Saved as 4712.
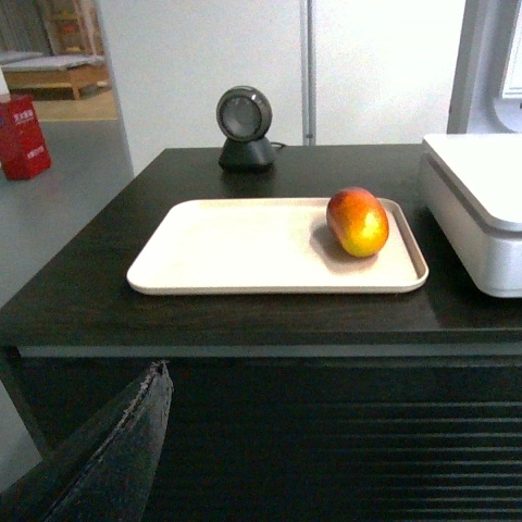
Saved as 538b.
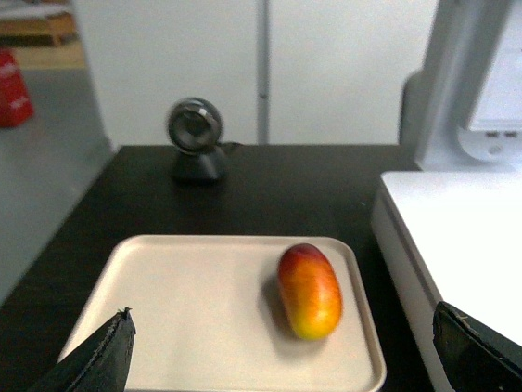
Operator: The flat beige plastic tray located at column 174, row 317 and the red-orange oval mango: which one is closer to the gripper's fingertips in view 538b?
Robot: the red-orange oval mango
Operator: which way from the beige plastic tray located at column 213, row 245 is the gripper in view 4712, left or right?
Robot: right
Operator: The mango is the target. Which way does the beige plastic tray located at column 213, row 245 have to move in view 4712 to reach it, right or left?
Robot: right
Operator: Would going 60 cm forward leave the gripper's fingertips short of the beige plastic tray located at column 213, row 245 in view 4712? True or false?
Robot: false
